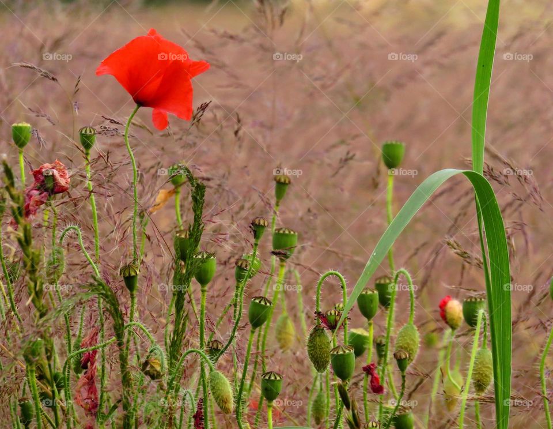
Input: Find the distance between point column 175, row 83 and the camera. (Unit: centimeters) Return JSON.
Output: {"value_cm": 53.6}
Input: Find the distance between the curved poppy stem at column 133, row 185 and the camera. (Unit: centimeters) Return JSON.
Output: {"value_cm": 49.1}
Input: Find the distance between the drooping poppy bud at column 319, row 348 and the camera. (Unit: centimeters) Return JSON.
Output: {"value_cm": 49.7}
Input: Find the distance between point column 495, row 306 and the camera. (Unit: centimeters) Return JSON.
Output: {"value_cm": 50.4}
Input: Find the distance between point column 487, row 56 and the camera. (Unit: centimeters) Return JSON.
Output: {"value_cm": 51.1}
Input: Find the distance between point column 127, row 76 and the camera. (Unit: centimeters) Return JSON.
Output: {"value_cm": 52.8}
